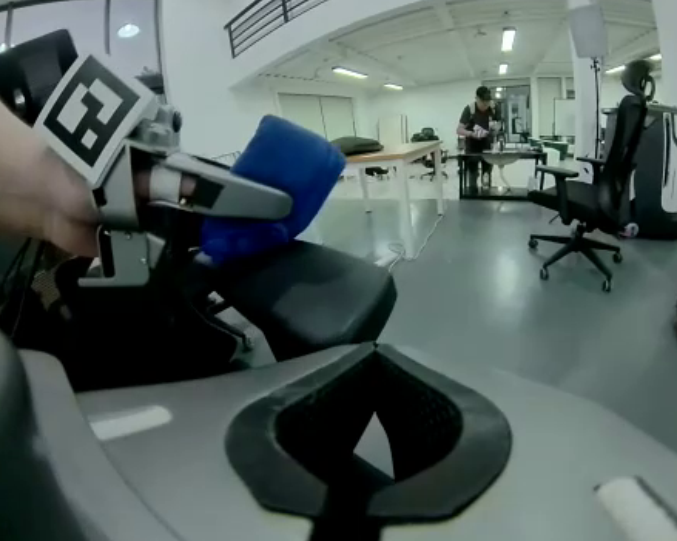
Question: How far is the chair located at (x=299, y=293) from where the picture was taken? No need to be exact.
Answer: 16cm

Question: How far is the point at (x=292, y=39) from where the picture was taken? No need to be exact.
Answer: 240cm

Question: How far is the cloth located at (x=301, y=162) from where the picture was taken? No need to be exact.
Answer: 17cm

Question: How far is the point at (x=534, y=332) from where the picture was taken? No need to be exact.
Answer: 85cm

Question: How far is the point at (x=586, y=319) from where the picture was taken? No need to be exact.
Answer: 75cm

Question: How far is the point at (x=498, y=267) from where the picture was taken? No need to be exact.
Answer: 128cm

